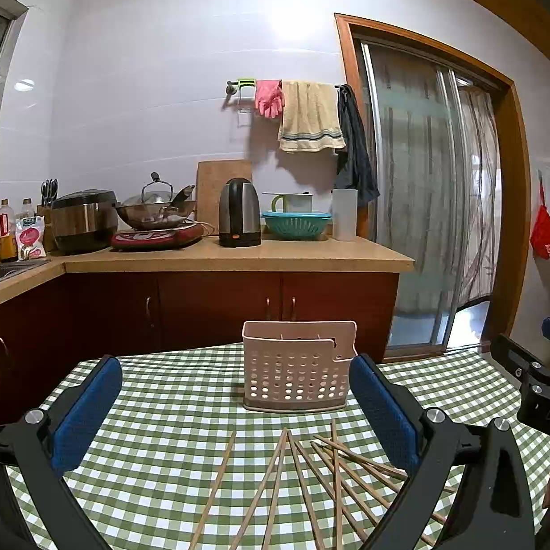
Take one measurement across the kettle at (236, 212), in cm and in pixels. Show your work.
Actual size ≈ 13.8 cm
Endpoints: (219, 213), (259, 211)
Size in pixels = √((259 − 219)² + (213 − 211)²) = 40 px
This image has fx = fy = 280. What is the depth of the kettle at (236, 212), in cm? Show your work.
Depth = focal length × actual size / size in pixels = 280 × 13.8 / 40 = 96.6 cm
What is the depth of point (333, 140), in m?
1.045
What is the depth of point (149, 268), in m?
0.783
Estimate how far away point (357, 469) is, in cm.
29.0
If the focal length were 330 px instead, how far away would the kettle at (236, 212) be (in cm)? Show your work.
Depth = focal length × actual size / size in pixels = 330 × 13.8 / 40 = 113.8 cm
